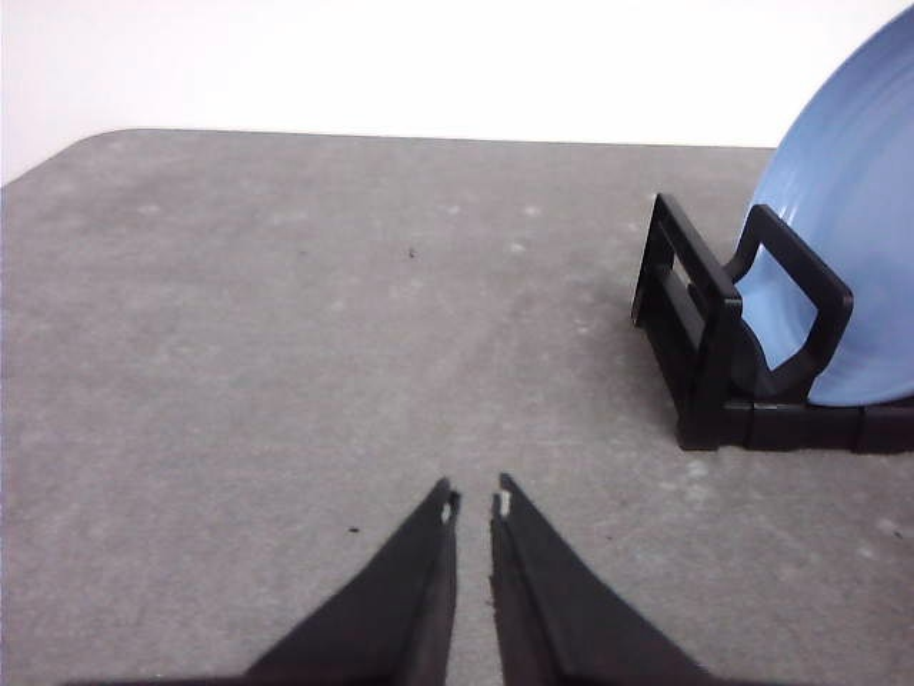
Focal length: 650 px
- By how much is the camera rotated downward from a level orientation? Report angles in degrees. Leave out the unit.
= 33
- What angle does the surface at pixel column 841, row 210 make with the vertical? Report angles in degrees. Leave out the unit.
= 30
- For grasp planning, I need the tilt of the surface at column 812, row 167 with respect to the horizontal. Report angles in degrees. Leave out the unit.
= 64
